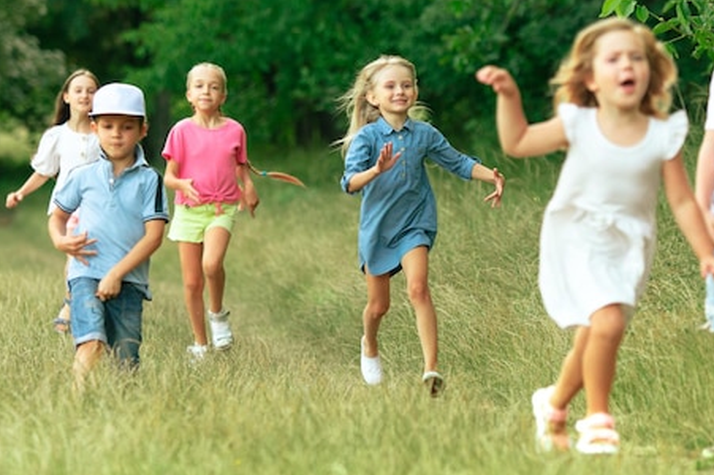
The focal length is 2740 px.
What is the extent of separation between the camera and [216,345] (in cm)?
1801

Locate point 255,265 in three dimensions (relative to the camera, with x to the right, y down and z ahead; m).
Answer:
(-1.04, 0.29, 28.27)

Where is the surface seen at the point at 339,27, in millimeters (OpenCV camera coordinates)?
(-267, -3218, 42067)

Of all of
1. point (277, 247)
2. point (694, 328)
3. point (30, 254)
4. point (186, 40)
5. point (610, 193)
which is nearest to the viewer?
point (610, 193)

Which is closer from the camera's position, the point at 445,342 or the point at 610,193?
the point at 610,193

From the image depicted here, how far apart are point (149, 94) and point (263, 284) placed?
34080mm

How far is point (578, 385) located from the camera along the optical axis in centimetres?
1049

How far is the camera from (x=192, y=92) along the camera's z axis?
17.7 metres

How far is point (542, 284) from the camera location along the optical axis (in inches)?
411

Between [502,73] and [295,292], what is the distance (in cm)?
1464

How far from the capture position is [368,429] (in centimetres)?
1011

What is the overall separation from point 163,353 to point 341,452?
258 inches

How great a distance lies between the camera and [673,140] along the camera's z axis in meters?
10.0

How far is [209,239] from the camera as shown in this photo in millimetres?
17954

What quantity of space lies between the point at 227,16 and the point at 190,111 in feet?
93.9

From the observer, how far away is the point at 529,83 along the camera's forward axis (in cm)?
3786

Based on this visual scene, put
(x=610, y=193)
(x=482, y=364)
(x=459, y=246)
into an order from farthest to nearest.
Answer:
(x=459, y=246)
(x=482, y=364)
(x=610, y=193)

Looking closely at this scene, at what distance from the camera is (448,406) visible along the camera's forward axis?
11.2 meters

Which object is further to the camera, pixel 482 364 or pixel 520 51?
pixel 520 51

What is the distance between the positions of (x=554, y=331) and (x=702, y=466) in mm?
4249

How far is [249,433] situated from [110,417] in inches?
22.8

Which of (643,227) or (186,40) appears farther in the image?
(186,40)

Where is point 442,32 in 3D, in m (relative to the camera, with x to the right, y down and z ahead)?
(1.19, -2.85, 38.13)
